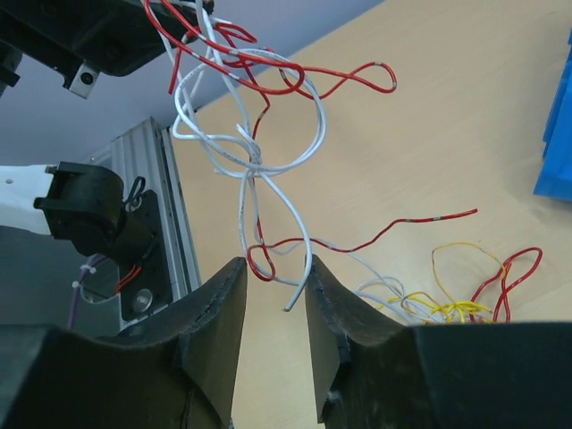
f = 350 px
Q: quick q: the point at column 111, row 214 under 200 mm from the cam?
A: Nope.
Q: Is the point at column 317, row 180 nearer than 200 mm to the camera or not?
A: Nope.
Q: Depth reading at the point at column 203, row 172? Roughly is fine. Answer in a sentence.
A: From the viewpoint of this photo, the point at column 203, row 172 is 532 mm away.
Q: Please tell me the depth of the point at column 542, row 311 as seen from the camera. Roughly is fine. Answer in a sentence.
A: From where the picture was taken, the point at column 542, row 311 is about 286 mm away.
